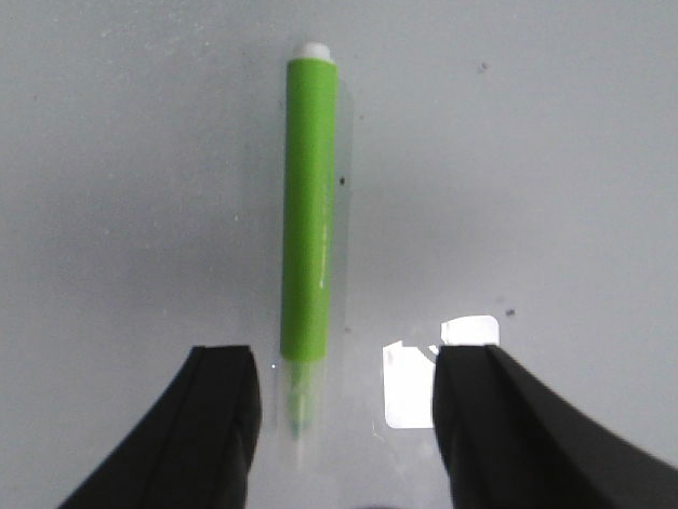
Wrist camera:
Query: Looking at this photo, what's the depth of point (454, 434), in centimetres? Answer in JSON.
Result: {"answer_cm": 9.7}
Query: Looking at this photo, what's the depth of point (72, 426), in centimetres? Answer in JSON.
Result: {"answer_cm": 19.2}
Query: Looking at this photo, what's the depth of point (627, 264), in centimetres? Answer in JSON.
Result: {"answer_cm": 18.8}
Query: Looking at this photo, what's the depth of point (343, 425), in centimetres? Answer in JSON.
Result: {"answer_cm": 19.3}
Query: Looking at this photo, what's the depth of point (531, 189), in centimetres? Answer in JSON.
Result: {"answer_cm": 18.5}
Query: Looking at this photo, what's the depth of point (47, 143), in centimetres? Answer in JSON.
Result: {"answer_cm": 18.3}
